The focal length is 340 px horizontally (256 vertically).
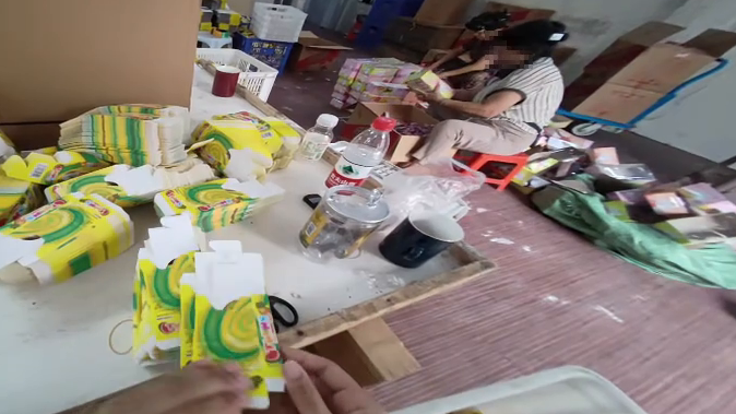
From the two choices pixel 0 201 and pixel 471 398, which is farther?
pixel 471 398

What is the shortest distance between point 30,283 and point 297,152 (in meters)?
0.588

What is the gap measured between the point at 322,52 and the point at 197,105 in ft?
9.842

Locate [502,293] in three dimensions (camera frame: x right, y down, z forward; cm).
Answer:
(44.8, 42.0, 169.0)

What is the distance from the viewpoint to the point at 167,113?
45.7cm

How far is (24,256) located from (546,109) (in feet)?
7.112

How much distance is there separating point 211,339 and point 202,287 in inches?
2.86

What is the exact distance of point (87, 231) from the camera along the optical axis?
0.320 meters

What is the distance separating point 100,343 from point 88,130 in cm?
37.1

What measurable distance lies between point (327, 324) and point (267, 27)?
9.835 ft

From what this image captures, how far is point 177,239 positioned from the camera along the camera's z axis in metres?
0.371

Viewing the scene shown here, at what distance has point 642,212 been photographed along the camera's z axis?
8.025 ft

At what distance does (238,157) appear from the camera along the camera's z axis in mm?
530

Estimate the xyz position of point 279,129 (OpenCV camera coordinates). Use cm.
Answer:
(-17.1, -21.8, 71.0)

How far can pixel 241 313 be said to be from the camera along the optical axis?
0.319 meters

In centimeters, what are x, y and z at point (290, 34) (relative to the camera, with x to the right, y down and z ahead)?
(-53.7, -183.8, 257.1)

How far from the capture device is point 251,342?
293 millimetres

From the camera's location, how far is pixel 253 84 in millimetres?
1344

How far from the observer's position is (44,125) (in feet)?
1.393

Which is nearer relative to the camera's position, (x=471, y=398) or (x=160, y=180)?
(x=160, y=180)
